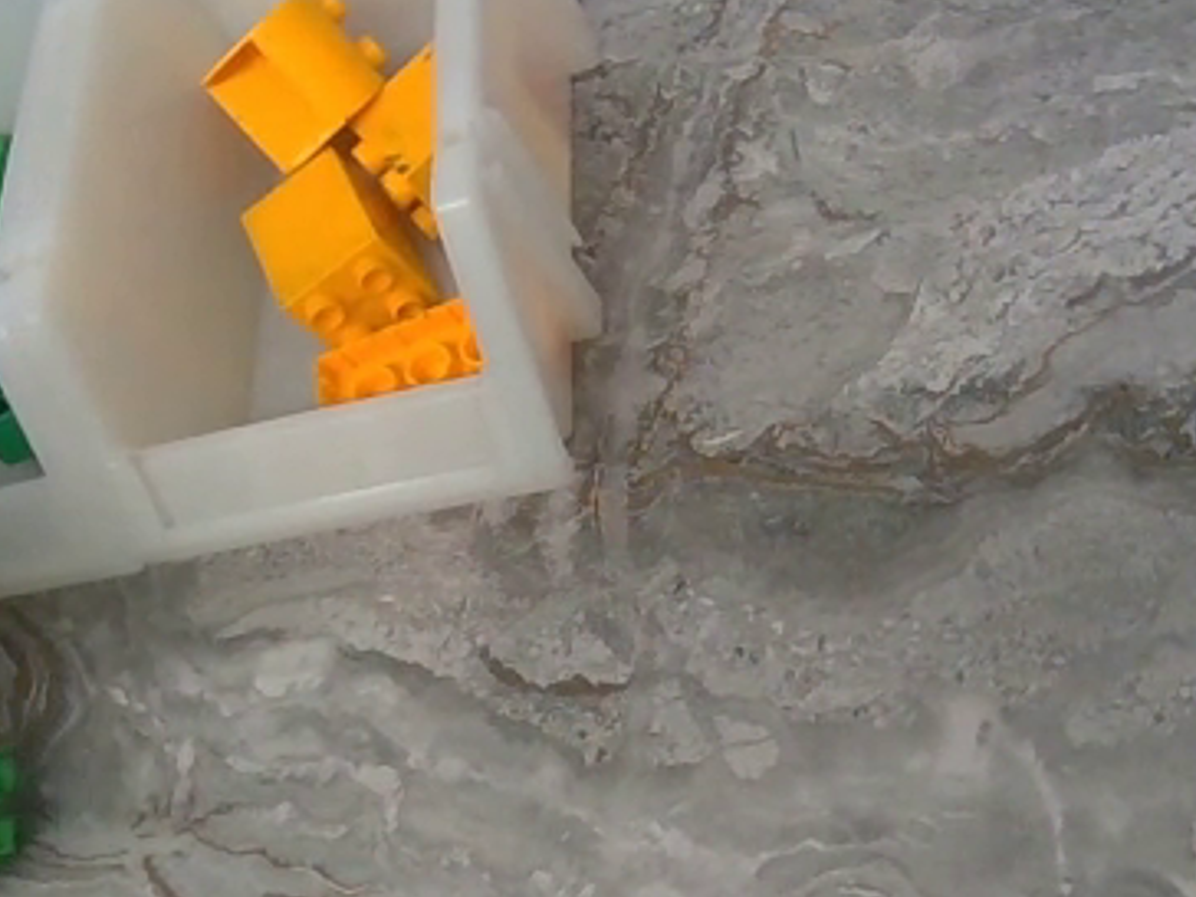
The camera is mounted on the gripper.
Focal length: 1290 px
Please tell me the depth of the orange lego at column 294, row 77 as seen from the camera. In inches, please. Use a full sentence.
The distance between the lens and the orange lego at column 294, row 77 is 13.2 inches.

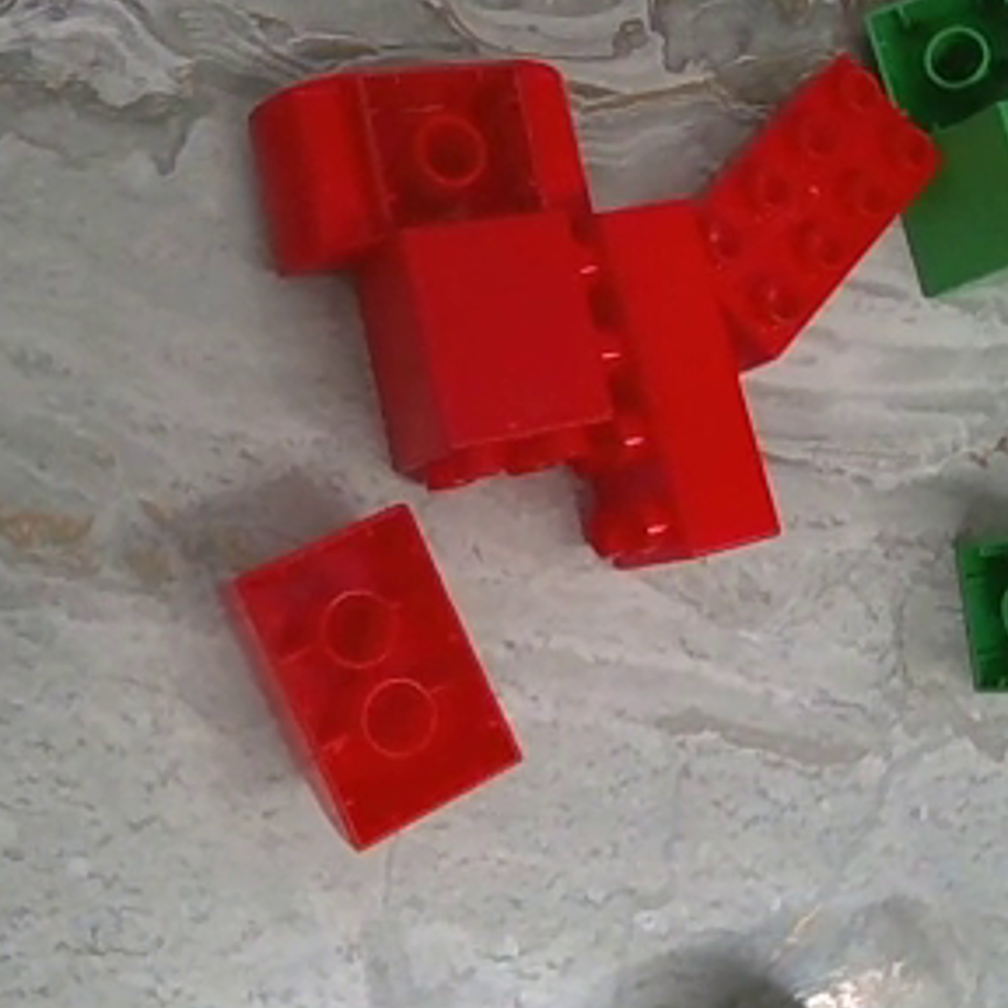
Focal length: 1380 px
Please tell me the depth of the red lego at column 362, row 652 as seen from the camera. In inches, please. Use a full sentence.
The distance between the lens and the red lego at column 362, row 652 is 8.9 inches.

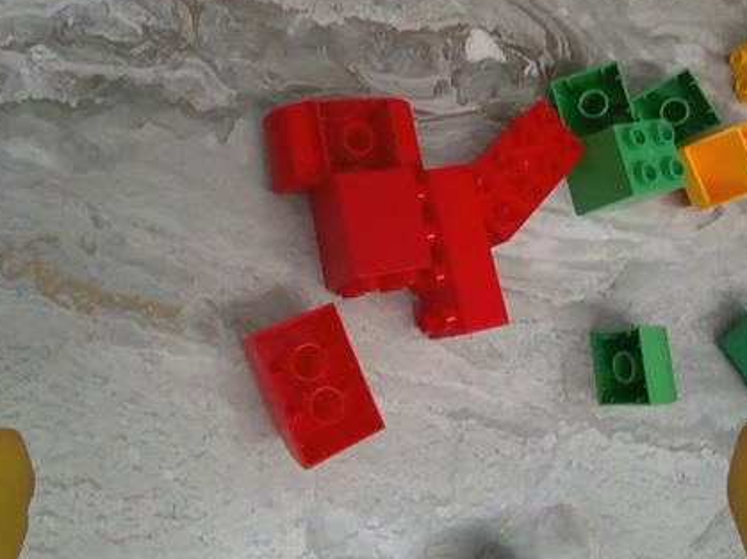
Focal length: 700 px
Please tell me the depth of the red lego at column 305, row 364 as seen from the camera. In inches, please. Use a full sentence.
The distance between the lens and the red lego at column 305, row 364 is 9.5 inches.

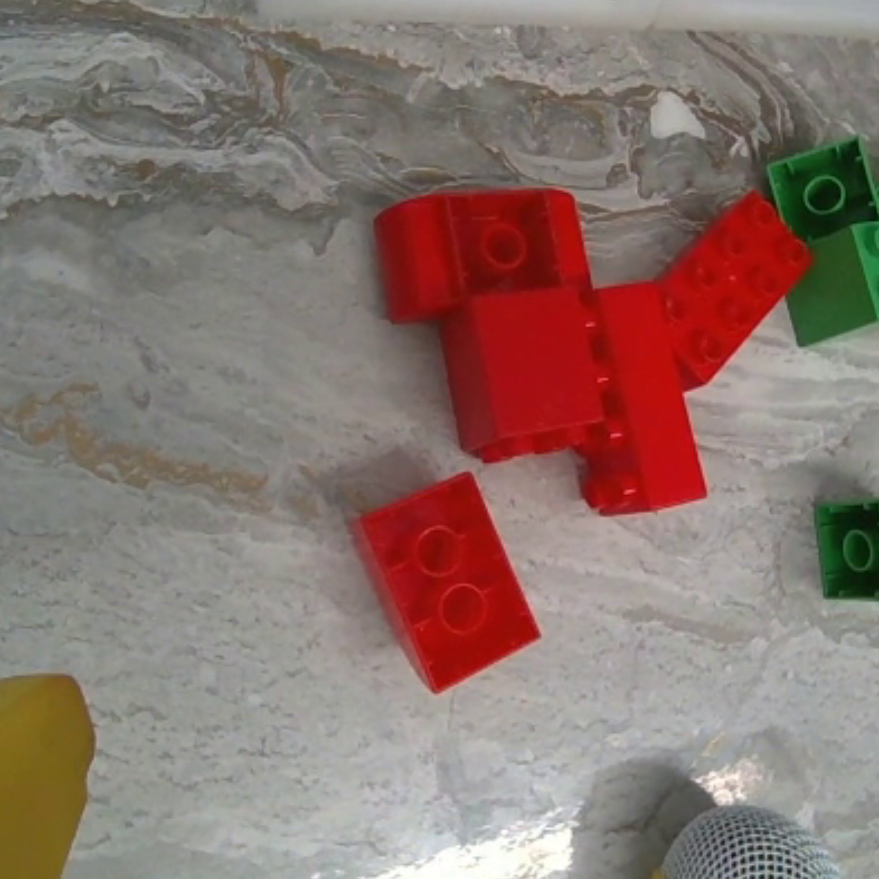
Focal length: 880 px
Please tell me the depth of the red lego at column 435, row 553 as seen from the camera. In inches, please. Use a full sentence.
The distance between the lens and the red lego at column 435, row 553 is 8.9 inches.

